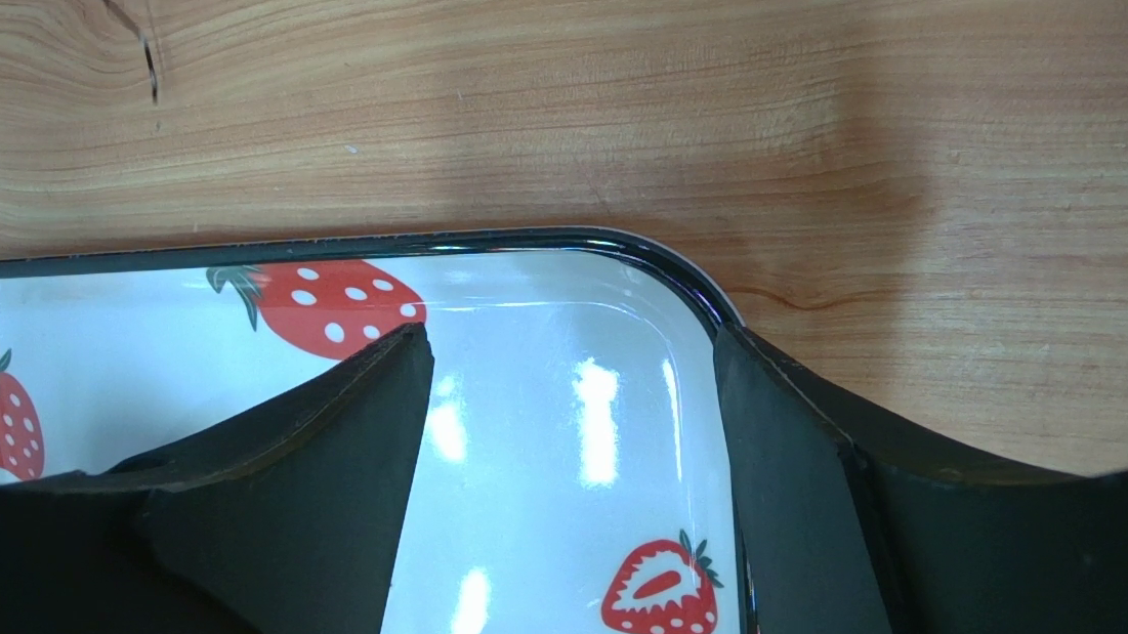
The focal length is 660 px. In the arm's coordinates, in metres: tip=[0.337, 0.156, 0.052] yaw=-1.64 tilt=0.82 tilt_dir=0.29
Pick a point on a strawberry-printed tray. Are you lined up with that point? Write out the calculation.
Strawberry-printed tray: at (100, 353)
Where the gripper would land, going straight down: (609, 316)
Offset right in the picture ≈ -0.212 m
Offset up in the picture ≈ -0.031 m
Picture right, in the arm's axes = (cos(yaw), sin(yaw)) = (cos(-1.64), sin(-1.64)) = (-0.069, -0.998)
Picture up, in the arm's axes = (-sin(yaw), cos(yaw)) = (0.998, -0.069)
Move = offset right × picture right + offset up × picture up = -0.212 × (-0.069, -0.998) + (-0.031) × (0.998, -0.069) = (-0.016, 0.214) m
Goal = tip + move = (0.337, 0.156) + (-0.016, 0.214) = (0.321, 0.370) m
Distance to move = √((-0.016)² + 0.214²) = 0.215 m
Lined up (within 0.02 m)? 0.215 ≥ 0.02, so no
